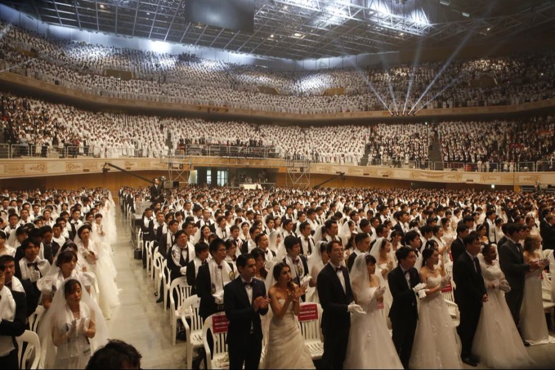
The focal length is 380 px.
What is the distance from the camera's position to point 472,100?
3191cm

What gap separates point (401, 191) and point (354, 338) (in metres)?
19.8

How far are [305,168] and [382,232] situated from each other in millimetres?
24139

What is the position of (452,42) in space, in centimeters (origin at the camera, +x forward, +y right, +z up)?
(3791, 1766, 1442)

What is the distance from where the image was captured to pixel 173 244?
22.1 feet

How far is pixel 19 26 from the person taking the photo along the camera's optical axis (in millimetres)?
31016

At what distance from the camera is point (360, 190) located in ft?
76.7

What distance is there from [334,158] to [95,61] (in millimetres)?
24439

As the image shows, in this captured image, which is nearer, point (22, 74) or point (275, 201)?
point (275, 201)

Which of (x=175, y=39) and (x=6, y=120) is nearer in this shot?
(x=6, y=120)

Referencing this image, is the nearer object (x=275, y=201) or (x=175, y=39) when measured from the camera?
(x=275, y=201)

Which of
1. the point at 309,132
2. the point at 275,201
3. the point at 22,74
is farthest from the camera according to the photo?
the point at 309,132

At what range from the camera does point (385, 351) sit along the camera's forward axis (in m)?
4.03

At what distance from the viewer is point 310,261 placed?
225 inches

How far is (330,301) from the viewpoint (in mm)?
4137

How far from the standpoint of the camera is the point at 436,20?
32.6 metres

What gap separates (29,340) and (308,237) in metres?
4.79

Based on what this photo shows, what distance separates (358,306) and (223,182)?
32.3 meters

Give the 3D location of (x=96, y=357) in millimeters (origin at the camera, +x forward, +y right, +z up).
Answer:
(2461, -1187, -1134)

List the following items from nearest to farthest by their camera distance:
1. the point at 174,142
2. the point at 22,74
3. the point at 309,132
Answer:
1. the point at 22,74
2. the point at 174,142
3. the point at 309,132

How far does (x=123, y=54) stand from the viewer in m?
38.7

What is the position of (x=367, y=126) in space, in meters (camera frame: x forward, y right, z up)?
(37.53, 8.97, 5.89)

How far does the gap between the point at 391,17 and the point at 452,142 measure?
37.1 feet
